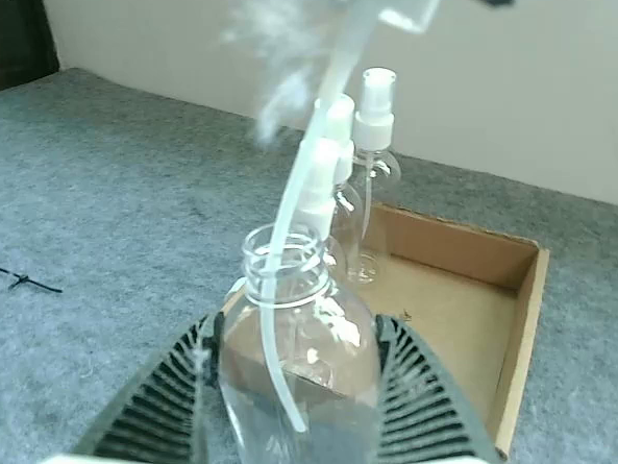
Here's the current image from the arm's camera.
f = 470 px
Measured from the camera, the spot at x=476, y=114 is 43.4 centimetres away.
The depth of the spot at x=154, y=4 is 55.7 centimetres.
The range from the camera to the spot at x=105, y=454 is 7.7 centimetres.
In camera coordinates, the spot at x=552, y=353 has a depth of 28.0 centimetres.
